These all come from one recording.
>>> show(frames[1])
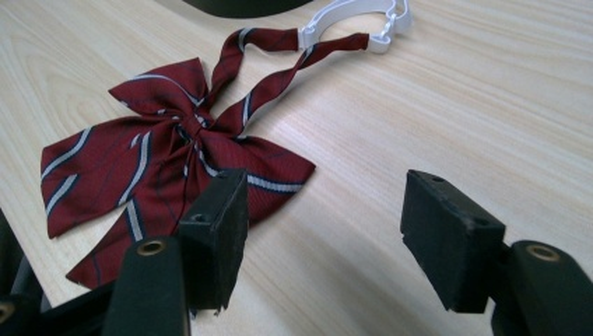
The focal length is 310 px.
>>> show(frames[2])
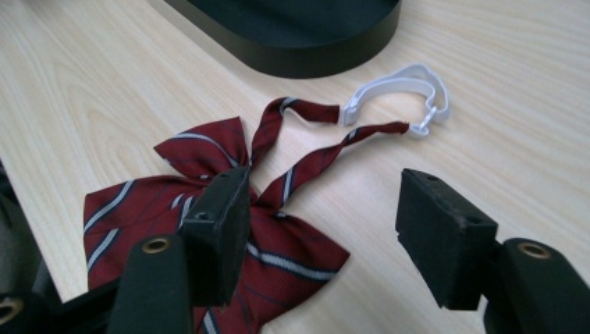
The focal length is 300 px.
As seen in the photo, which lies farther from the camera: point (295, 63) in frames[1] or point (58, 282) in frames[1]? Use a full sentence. Comparing how far point (295, 63) in frames[1] and point (58, 282) in frames[1] are from the camera, the farther is point (295, 63) in frames[1].
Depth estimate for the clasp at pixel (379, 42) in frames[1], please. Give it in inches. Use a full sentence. From the look of it, the clasp at pixel (379, 42) in frames[1] is 7.2 inches from the camera.
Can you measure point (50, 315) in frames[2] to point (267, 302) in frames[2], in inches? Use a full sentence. The estimated distance from point (267, 302) in frames[2] to point (50, 315) in frames[2] is 4.1 inches.
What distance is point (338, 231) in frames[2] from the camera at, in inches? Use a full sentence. The depth of point (338, 231) in frames[2] is 6.7 inches.
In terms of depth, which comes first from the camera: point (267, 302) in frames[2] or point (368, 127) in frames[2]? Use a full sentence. Between point (267, 302) in frames[2] and point (368, 127) in frames[2], the one closer to the camera is point (267, 302) in frames[2].
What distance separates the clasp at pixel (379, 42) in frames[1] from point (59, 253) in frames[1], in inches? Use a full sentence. The 3D distance between the clasp at pixel (379, 42) in frames[1] and point (59, 253) in frames[1] comes to 8.4 inches.
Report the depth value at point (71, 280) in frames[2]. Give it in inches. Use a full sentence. Seen from the camera, point (71, 280) in frames[2] lies at a depth of 6.8 inches.
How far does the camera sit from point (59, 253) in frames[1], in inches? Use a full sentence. Point (59, 253) in frames[1] appears at a camera distance of 6.2 inches.
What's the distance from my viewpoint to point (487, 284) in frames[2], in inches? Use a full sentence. The depth of point (487, 284) in frames[2] is 2.7 inches.
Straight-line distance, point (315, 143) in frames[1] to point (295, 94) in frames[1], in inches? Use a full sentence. Between point (315, 143) in frames[1] and point (295, 94) in frames[1], the distance is 1.5 inches.
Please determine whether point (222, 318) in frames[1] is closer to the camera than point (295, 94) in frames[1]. yes
